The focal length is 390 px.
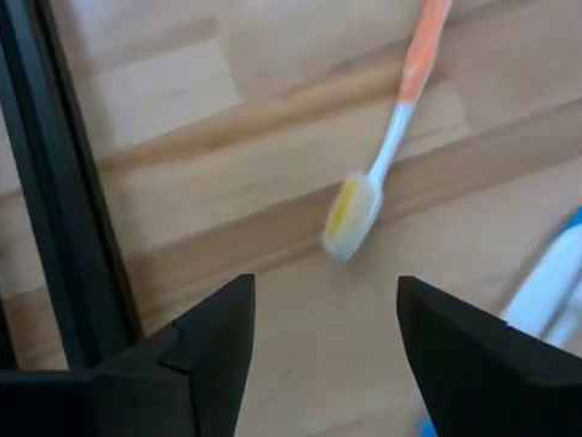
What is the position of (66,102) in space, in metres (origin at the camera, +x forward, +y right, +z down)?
(0.162, -0.094, -0.048)

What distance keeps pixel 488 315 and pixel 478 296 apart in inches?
2.93

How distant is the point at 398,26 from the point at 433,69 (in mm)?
23

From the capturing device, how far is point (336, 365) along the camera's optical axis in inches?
5.88

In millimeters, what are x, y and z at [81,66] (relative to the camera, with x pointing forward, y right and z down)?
(171, -91, -66)

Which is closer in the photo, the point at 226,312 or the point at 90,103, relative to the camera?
the point at 226,312

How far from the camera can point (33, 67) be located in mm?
152

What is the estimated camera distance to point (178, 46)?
0.551ft

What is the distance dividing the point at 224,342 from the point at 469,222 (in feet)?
0.371

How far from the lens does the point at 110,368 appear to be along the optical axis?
59 millimetres

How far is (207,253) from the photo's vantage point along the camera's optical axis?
158 millimetres

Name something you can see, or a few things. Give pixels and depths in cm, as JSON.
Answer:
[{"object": "orange-handled toothbrush", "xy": [386, 145], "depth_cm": 15.5}, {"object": "black frame rail", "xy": [58, 182], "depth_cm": 14.7}]

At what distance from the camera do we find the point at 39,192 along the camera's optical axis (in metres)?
0.147

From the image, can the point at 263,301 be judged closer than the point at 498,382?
No

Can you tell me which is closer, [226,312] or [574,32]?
[226,312]

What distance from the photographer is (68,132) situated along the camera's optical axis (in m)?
0.154

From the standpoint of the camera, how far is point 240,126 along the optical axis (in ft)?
0.532

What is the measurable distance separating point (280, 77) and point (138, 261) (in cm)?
9.6
